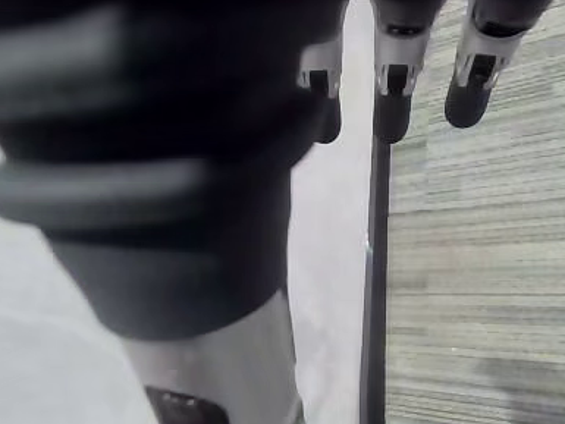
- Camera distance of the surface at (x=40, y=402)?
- approximately 32.5cm
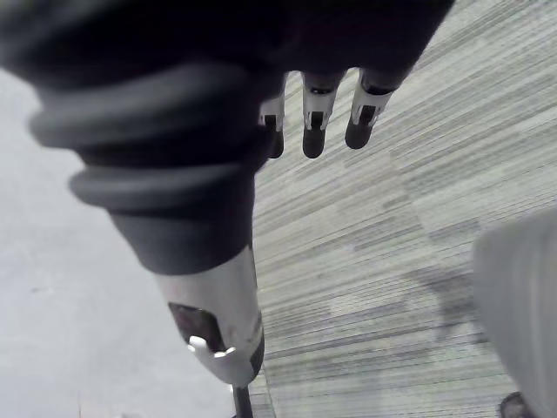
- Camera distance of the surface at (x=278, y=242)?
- approximately 80.3cm
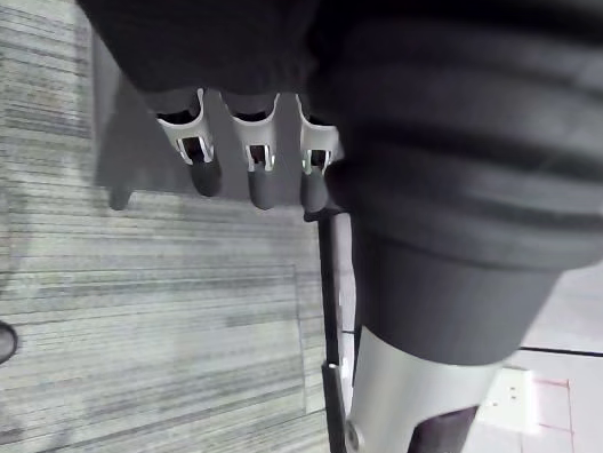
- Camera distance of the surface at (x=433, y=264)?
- approximately 5.6cm
